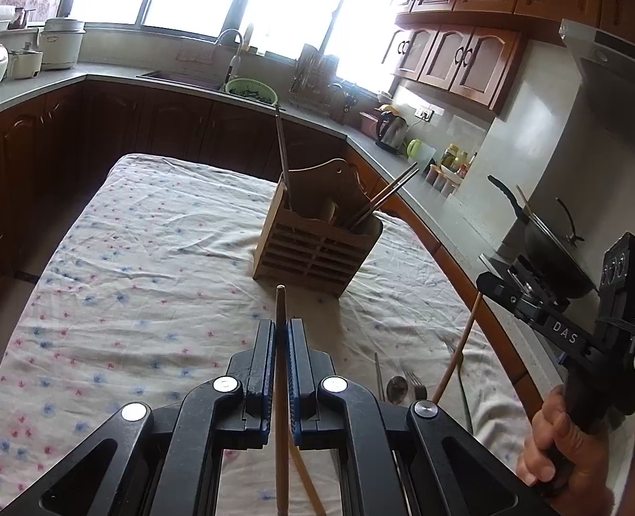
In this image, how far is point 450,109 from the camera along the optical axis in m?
1.536

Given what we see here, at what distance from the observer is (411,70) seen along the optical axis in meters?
1.455

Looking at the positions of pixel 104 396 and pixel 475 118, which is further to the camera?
pixel 475 118

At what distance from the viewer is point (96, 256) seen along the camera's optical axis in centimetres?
31.1

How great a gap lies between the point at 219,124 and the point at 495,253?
135.5cm

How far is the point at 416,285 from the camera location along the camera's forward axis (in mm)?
608

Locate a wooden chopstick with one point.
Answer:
(282, 418)

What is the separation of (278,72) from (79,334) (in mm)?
1921

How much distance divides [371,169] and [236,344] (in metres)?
1.113

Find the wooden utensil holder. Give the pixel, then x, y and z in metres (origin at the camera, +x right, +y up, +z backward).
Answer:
[315, 244], at (-0.003, 0.018, -0.401)

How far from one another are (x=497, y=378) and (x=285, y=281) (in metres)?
0.454

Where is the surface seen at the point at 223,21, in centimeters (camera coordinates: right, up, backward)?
(-58.2, 163.9, -149.9)

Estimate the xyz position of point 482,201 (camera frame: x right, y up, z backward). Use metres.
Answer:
(0.674, 0.220, -1.056)

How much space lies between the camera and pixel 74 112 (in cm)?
95.9

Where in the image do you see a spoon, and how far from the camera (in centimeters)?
(396, 387), 34.7 centimeters

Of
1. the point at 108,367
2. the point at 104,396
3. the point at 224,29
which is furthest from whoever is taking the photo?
the point at 224,29

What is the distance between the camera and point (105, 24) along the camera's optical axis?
1.168 m

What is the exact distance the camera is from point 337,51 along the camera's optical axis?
183.1cm

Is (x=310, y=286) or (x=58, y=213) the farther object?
(x=58, y=213)

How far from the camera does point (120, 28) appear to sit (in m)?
1.224
